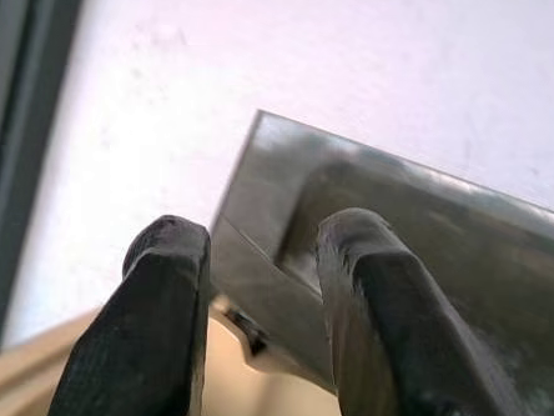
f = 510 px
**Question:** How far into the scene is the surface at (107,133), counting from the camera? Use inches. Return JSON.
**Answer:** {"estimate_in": 24.7}

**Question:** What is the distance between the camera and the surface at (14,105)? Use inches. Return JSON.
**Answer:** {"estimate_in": 24.1}

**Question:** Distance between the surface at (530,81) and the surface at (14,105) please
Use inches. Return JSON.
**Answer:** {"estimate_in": 22.4}

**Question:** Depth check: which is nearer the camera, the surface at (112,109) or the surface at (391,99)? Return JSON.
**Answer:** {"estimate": "surface at (391,99)"}

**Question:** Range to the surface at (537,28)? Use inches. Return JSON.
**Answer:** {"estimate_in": 17.4}

